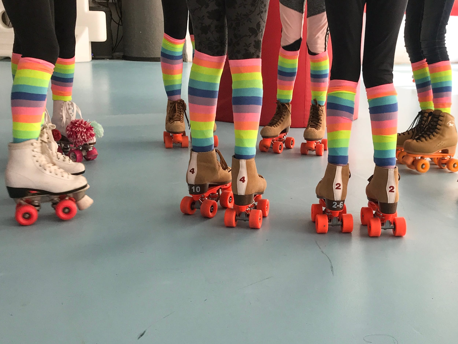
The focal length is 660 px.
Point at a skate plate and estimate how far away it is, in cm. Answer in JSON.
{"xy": [56, 202], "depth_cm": 218.4}
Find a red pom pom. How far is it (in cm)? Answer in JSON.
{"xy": [79, 132], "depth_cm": 274.9}
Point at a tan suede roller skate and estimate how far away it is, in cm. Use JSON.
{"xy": [247, 195], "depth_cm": 210.1}
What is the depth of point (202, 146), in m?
2.17
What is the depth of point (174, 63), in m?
3.04
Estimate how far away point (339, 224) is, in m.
2.10
